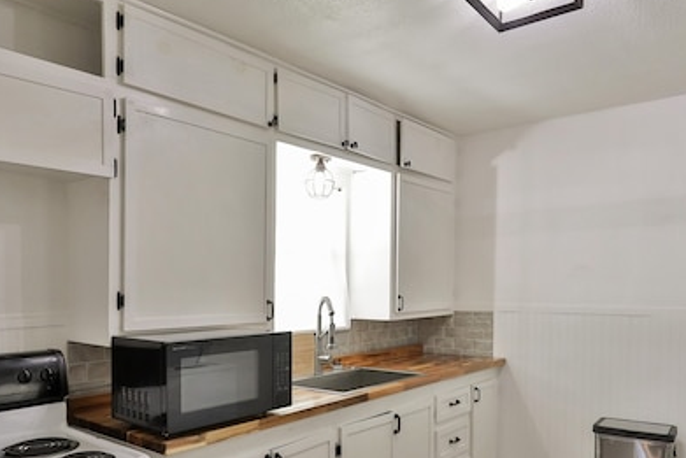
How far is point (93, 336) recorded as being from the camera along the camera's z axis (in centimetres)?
205

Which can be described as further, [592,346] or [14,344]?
[592,346]

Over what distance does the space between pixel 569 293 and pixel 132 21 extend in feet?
9.24

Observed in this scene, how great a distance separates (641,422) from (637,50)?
2020 mm

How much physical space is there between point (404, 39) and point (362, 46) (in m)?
0.19

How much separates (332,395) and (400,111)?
1.79m

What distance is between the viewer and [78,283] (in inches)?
84.4

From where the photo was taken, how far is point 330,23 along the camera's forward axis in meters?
2.34

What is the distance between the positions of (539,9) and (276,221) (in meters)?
1.45

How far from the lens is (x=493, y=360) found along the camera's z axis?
3.66m

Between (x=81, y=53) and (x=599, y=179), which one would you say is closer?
(x=81, y=53)

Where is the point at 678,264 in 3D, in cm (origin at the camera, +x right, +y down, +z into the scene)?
(185, 20, 322)

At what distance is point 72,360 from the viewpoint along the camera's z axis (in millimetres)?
2185

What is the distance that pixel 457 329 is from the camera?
3.99 metres

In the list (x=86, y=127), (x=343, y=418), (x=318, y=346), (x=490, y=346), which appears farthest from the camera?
(x=490, y=346)

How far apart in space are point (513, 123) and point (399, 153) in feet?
2.84

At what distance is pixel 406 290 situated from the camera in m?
3.50

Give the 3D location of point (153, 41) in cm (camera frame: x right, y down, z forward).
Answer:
(-70, -68, 219)

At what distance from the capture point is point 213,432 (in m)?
1.89

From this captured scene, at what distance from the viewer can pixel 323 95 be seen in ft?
9.56

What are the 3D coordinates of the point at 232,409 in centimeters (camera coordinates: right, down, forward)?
(-39, 63, 201)

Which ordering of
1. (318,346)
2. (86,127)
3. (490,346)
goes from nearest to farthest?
(86,127) < (318,346) < (490,346)
